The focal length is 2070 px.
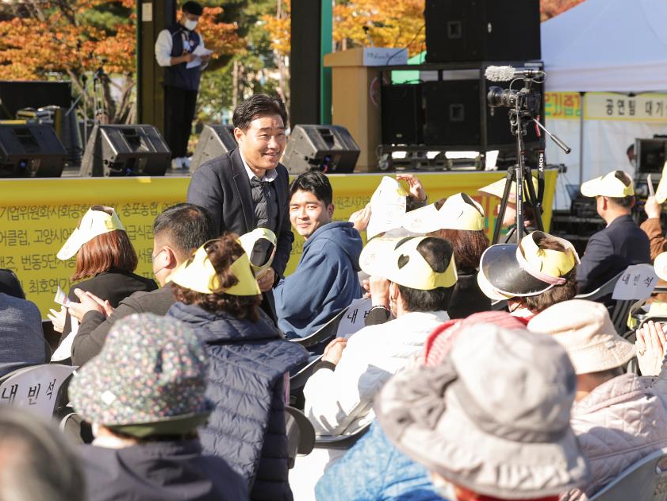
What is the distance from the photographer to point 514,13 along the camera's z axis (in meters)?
21.5

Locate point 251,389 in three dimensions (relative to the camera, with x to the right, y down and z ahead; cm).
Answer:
(-21, 35, 521)

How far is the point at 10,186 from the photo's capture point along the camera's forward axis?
12.6m

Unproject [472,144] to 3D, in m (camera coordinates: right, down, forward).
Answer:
(1.42, -1.08, 21.19)

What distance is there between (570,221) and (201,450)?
18490 mm

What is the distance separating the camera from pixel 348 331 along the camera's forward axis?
8945mm

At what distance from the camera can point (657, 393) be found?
5.62m

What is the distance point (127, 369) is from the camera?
11.0ft

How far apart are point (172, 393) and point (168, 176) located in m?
11.1

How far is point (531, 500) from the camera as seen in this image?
11.0ft

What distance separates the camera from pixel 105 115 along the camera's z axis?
116 feet

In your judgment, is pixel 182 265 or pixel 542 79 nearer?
pixel 182 265

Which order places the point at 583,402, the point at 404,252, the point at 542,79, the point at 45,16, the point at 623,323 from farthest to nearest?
the point at 45,16, the point at 542,79, the point at 623,323, the point at 404,252, the point at 583,402

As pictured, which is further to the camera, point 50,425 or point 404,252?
point 404,252

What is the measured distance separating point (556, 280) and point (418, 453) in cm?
405

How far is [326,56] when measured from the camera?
76.8 ft

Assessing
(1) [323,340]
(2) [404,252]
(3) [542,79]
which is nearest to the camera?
(2) [404,252]

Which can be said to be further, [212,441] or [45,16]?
[45,16]

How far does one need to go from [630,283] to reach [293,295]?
8.23 feet

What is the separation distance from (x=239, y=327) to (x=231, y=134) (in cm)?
1214

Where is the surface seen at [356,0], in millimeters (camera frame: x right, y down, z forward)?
(439, -4769, 39434)

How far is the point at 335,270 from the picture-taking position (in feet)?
30.7

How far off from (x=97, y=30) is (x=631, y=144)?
10.8m
